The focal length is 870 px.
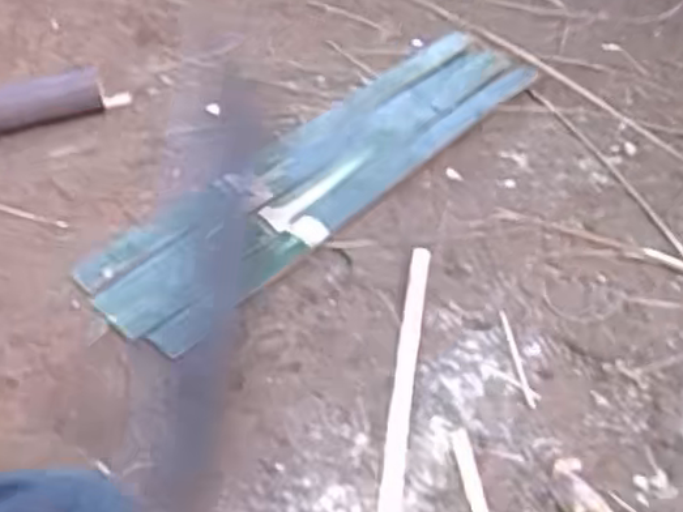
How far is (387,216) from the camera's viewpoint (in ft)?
2.504

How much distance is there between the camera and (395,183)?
0.790 m

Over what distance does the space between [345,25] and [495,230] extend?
365 mm

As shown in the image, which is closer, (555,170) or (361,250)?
(361,250)

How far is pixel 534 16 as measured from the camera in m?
0.982

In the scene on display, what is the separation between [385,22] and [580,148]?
0.284m

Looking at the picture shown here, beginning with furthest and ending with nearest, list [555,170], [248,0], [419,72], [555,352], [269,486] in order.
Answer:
[248,0] → [419,72] → [555,170] → [555,352] → [269,486]

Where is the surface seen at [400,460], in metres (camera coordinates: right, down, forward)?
(0.040, 0.139, 0.595)

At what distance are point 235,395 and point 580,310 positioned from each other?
0.276 meters

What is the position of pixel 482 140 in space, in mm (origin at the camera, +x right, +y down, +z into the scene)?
(136, -112, 837)

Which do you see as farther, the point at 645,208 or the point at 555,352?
the point at 645,208

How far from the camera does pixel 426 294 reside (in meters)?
0.689

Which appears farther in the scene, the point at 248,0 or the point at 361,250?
the point at 248,0

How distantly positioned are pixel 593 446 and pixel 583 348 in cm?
8.9

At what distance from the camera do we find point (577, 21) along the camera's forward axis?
3.207 ft

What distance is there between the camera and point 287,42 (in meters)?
0.969

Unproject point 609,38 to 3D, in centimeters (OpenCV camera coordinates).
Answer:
(30.0, -24.4, 96.3)

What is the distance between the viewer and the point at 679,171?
78.9 centimetres

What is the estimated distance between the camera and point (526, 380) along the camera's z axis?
63.9 cm

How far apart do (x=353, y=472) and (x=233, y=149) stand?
37.4 cm

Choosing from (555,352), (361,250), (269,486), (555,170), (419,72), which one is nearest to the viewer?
(269,486)

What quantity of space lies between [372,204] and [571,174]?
0.194 m

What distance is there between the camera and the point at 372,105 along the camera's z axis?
86.7cm
